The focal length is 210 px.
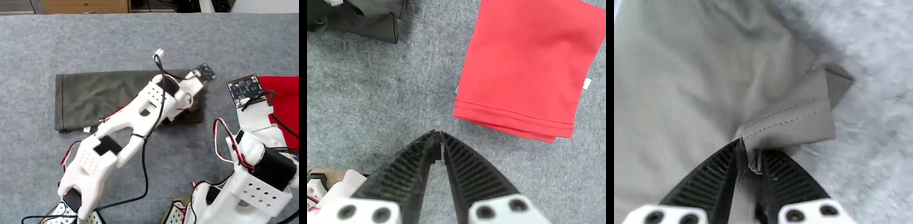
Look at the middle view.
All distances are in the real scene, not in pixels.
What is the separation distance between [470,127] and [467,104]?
7.2 cm

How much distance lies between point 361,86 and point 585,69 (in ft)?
0.874

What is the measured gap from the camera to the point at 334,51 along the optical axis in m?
0.241

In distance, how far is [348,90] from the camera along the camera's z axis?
0.249m

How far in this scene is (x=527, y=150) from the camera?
343 mm

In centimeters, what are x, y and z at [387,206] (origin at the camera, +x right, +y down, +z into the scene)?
(-2.3, 3.3, 7.2)

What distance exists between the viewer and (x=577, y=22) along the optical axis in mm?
235

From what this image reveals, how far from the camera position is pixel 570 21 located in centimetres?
23.6

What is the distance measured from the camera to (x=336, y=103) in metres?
0.246

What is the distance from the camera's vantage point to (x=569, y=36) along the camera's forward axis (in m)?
0.243

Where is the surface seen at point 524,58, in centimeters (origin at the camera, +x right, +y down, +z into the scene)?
(8.3, -6.0, 24.9)

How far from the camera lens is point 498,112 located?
0.245 metres

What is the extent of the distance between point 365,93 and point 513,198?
22.4cm

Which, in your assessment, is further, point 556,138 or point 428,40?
point 556,138

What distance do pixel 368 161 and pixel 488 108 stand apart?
0.520 ft

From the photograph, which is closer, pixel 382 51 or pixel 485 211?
pixel 485 211

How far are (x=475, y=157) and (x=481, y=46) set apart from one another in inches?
6.56

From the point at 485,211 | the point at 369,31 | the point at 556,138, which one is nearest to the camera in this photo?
the point at 485,211

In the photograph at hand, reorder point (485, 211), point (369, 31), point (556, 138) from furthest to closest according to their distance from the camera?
point (556, 138) > point (369, 31) > point (485, 211)

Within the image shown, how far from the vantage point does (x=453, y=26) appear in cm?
28.5

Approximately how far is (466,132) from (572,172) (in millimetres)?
225

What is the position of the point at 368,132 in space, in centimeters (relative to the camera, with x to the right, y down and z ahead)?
(-10.5, 2.8, 25.9)

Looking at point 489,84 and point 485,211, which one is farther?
point 489,84
